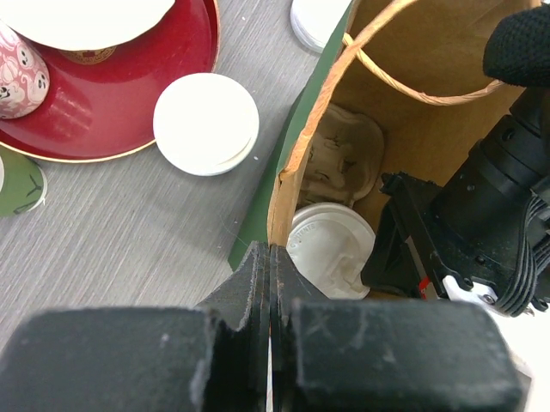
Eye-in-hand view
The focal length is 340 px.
**between point 452,130 and point 45,142 which is further from camera**
point 45,142

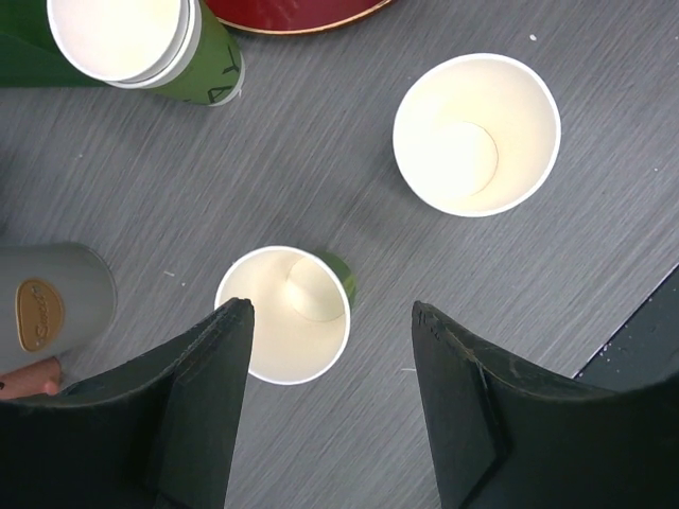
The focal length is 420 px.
**between point 158,471 and point 485,54 which is further from camera**
point 485,54

